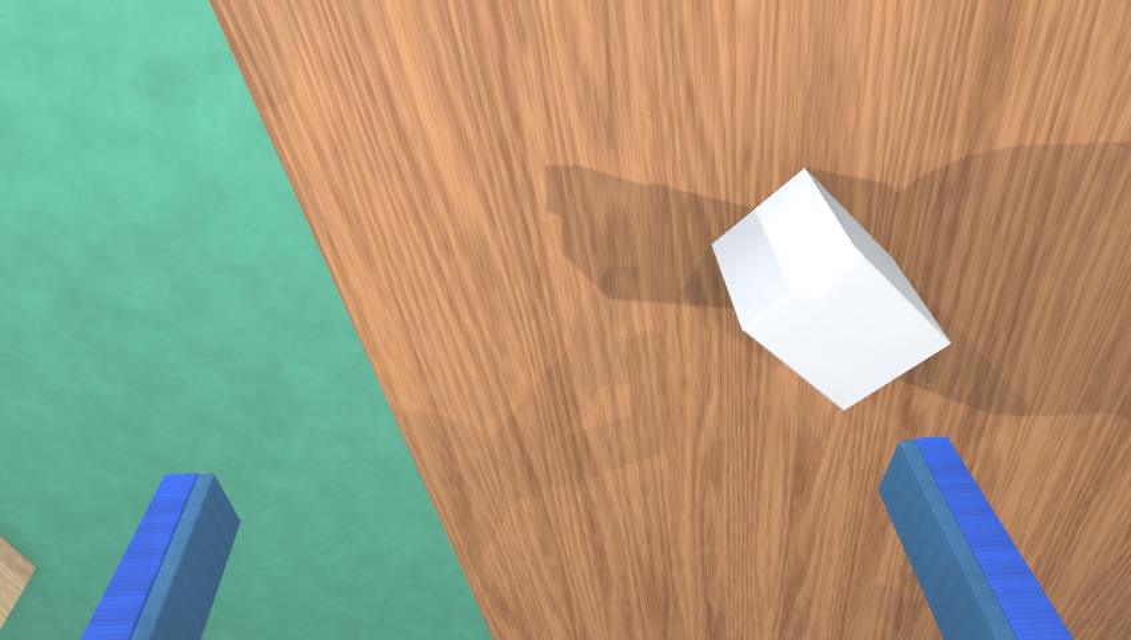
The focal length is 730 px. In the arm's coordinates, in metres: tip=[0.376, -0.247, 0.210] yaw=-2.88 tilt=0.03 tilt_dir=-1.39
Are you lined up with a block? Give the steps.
Block: pixel (824, 294)
Going straight down, the gripper lands at: (543, 126)
Offset right in the image ≈ 0.073 m
Offset up in the image ≈ -0.031 m
Image right, in the arm's axes = (cos(yaw), sin(yaw)) = (cos(-2.88), sin(-2.88)) = (-0.966, -0.259)
Image up, in the arm's axes = (-sin(yaw), cos(yaw)) = (0.259, -0.966)
Move = offset right × image right + offset up × image up = 0.073 × (-0.966, -0.259) + (-0.031) × (0.259, -0.966) = (-0.079, 0.011) m
Goal = tip + move = (0.376, -0.247) + (-0.079, 0.011) = (0.297, -0.236) m
Length of the move = √((-0.079)² + 0.011²) = 0.080 m
Lined up (within 0.02 m)? 0.080 ≥ 0.02, so no
